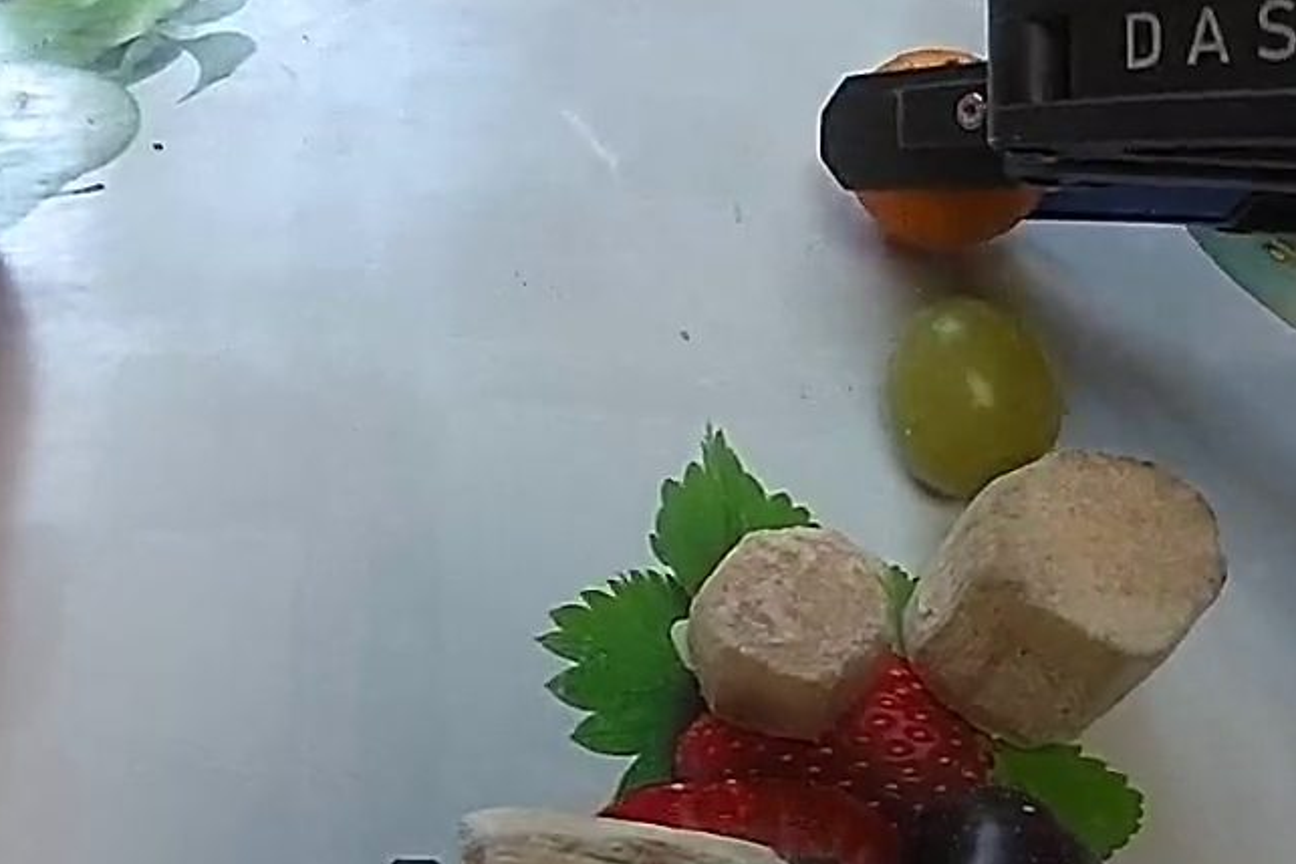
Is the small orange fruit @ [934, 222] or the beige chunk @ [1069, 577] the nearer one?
the beige chunk

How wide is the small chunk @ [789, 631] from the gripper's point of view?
about 2.4 cm

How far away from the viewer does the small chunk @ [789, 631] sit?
about 14.3 cm

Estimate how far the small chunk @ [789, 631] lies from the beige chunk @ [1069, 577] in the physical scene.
about 3.5 cm

